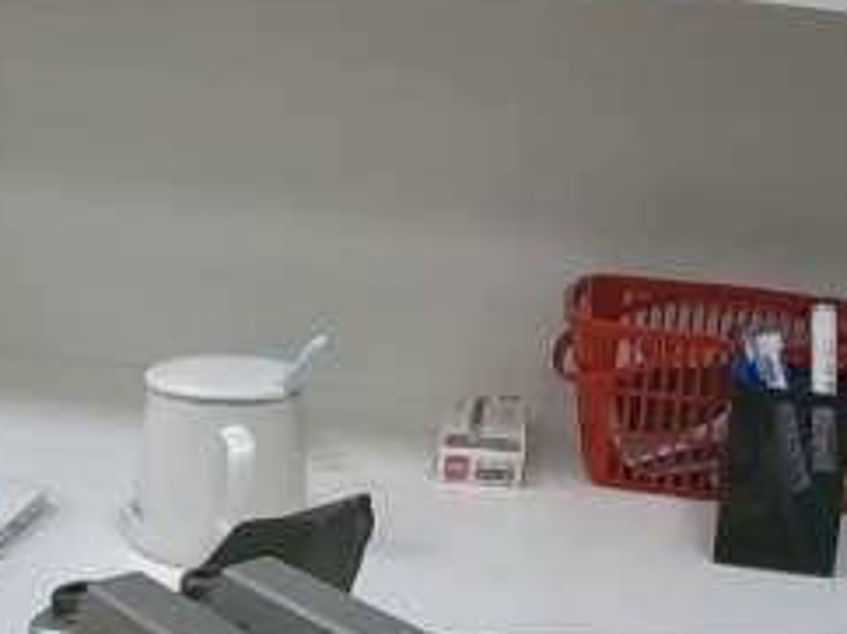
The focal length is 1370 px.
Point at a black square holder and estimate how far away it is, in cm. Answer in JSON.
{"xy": [792, 443], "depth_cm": 78.6}
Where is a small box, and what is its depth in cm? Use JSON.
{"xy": [481, 443], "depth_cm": 90.4}
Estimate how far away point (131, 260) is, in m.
1.054
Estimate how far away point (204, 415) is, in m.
0.699
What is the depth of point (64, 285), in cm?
105.8
